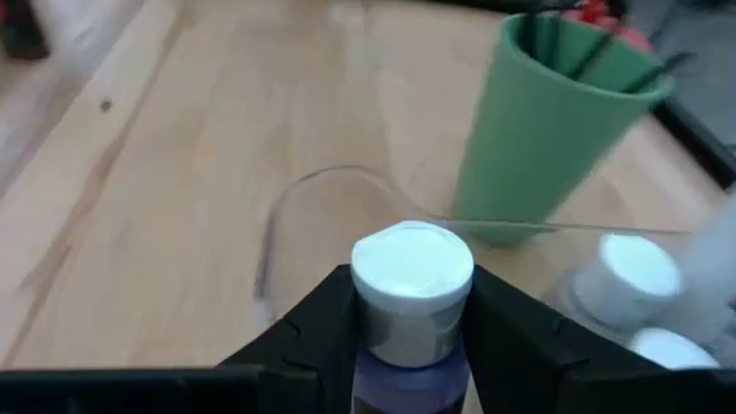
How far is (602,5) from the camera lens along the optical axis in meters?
0.456

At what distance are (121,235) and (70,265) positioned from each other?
2.8 cm

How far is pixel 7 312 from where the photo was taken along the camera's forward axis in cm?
19.5

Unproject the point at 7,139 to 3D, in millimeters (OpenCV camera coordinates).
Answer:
(-234, -44, 270)

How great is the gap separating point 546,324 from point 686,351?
0.255 feet

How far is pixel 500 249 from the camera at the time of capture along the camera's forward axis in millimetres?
275

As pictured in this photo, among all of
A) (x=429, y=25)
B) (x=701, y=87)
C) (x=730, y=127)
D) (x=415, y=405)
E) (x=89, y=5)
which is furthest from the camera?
(x=701, y=87)

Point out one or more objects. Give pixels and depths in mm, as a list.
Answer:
- tiny purple paint bottle (409, 389): 90 mm
- white cap (411, 271): 88 mm

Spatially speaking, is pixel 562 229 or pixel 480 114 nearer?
pixel 480 114

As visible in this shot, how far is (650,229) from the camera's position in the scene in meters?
0.313

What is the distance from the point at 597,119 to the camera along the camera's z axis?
0.640ft

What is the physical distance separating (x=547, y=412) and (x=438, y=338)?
3.0cm

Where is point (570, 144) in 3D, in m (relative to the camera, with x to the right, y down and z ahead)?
(0.099, -0.031, 0.209)

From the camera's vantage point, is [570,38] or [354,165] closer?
[570,38]

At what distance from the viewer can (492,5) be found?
1.912ft

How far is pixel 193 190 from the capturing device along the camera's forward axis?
0.871 feet

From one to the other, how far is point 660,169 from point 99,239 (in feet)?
1.420

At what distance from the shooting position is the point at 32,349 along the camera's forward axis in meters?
0.185
